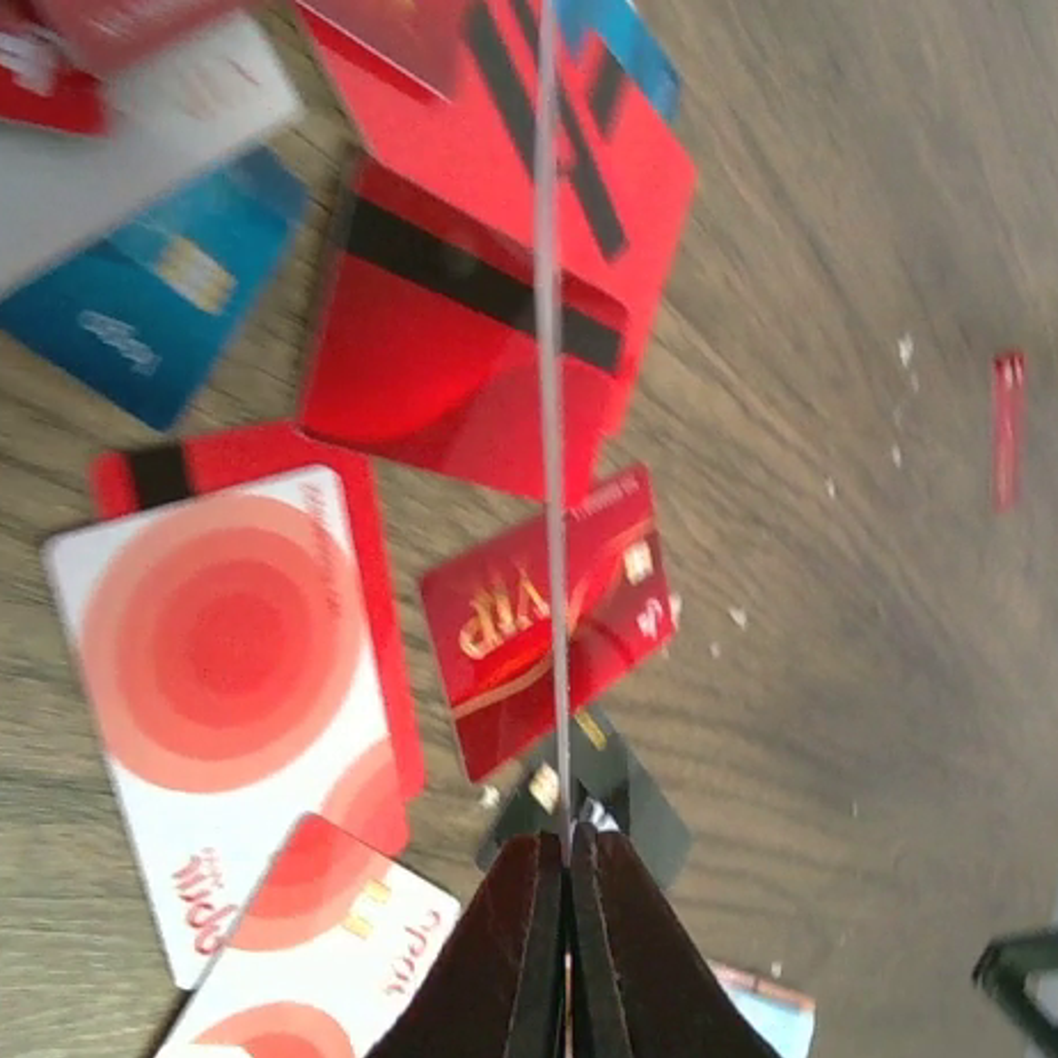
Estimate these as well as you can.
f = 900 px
Sweeping across the picture rightward, which of the red circle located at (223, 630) or the red card located at (484, 596) gets touched last?
A: the red card
B: the red circle

A: the red card

In a copy of this image mirrored top-to-bottom, is the red circle to the left or right of the red card located at (484, 596)?
A: right
B: left

B: left

In a nearest-first ordering of the red circle and the black card located at (621, 800) by distance from the camera, would placing the black card located at (621, 800) second be correct or wrong?
A: wrong
B: correct

B: correct

